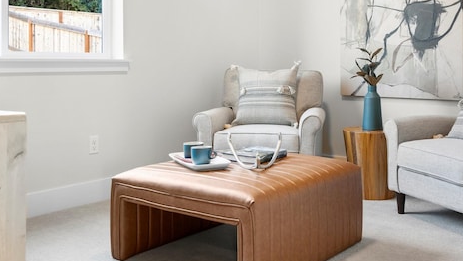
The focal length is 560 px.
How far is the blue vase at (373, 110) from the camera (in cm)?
380.1
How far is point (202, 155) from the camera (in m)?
2.54
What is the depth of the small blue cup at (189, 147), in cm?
269.1
